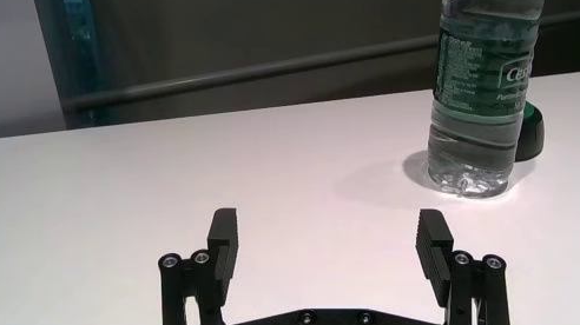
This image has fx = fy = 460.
Width across the dark green label, please. Give it in millimeters. Answer: 57 mm
Depth estimate for the dark green label, please. Give it in millimeters. Answer: 298 mm
